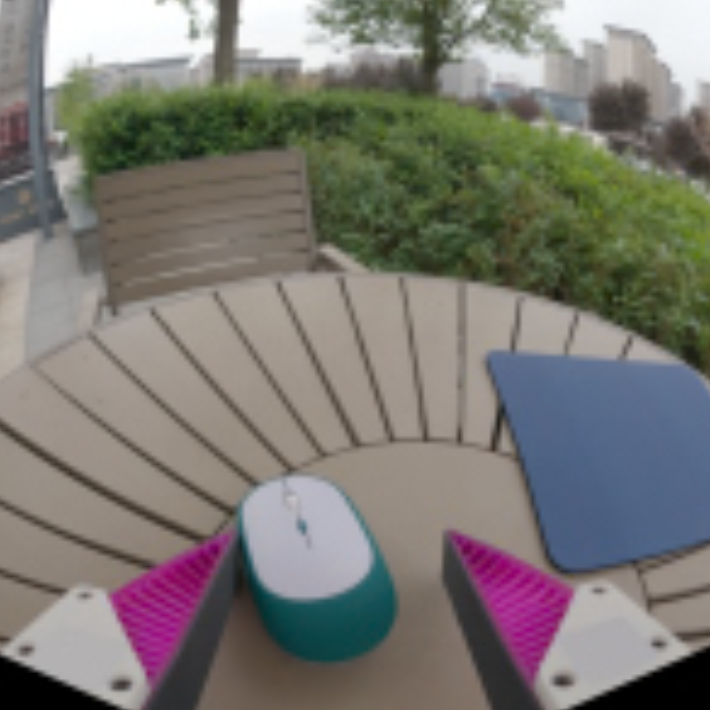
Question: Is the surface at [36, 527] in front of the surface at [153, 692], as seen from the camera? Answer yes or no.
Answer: no

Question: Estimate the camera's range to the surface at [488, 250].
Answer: 1.705 metres

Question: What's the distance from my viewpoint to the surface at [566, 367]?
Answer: 0.335 metres

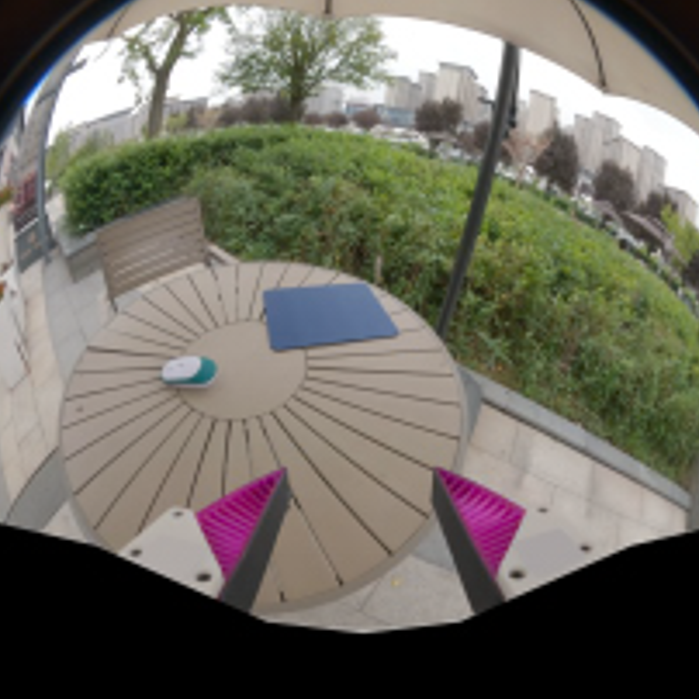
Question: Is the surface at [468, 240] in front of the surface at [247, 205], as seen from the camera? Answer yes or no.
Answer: yes

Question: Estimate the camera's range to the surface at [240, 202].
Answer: 2.164 metres

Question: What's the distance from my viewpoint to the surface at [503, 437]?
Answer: 1.319 metres

